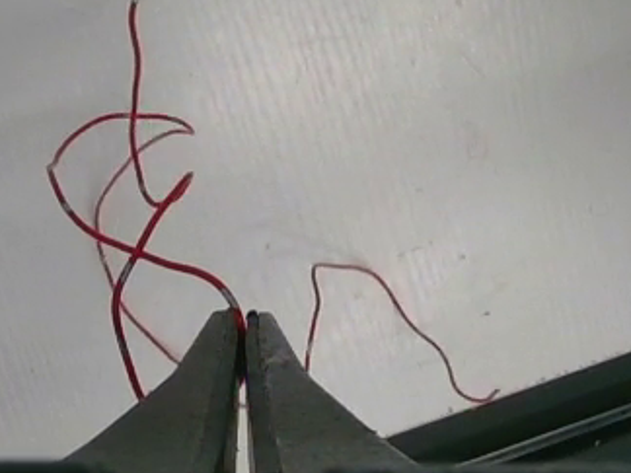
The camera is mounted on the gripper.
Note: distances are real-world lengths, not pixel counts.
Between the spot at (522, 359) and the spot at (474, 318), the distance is 3.2cm.
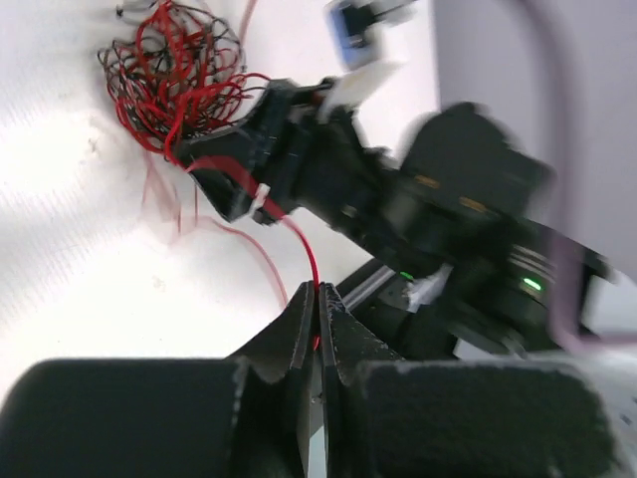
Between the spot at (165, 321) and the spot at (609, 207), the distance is 61.7cm.
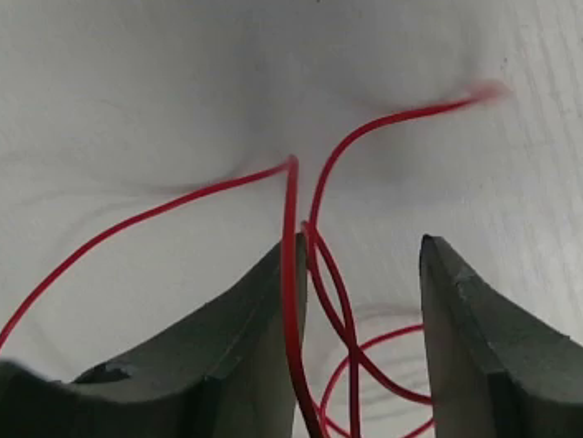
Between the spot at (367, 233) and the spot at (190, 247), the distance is 4.8cm.
